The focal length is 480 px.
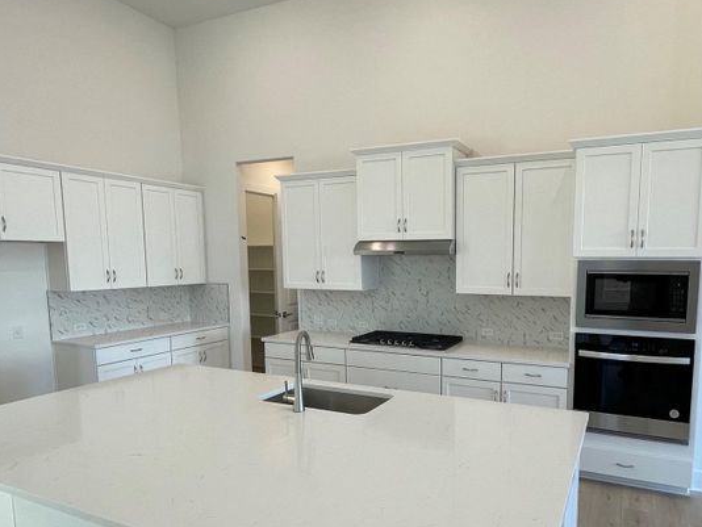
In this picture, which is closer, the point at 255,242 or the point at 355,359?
the point at 355,359

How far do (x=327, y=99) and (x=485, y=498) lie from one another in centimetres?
407

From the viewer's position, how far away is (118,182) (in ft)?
15.3

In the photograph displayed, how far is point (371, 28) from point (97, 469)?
4.02 m

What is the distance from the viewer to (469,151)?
3877 mm

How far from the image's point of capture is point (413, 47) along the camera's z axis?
13.9 ft

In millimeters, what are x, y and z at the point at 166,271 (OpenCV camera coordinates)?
(-1759, 107, 5014)

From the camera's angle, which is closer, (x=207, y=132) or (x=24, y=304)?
(x=24, y=304)

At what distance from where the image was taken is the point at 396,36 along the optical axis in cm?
431

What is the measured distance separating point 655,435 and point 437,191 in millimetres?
2229

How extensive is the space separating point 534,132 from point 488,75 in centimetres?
61

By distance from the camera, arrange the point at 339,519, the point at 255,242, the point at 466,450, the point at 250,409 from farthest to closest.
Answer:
the point at 255,242 → the point at 250,409 → the point at 466,450 → the point at 339,519

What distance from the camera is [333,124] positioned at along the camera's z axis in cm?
463

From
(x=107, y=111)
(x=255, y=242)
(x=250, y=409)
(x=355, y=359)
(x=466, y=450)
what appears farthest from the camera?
(x=255, y=242)

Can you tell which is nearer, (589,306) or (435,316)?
(589,306)

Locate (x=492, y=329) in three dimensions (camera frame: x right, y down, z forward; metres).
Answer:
(1.17, 0.55, 3.82)

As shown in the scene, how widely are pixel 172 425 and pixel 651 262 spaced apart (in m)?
2.76

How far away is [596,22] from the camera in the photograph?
3.46 m

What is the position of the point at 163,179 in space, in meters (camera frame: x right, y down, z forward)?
(-1.88, -0.83, 5.42)

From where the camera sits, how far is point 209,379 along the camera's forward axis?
275 centimetres

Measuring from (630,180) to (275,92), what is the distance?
342 cm

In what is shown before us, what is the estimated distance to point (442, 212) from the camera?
3.59 meters

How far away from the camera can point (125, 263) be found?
4651 mm
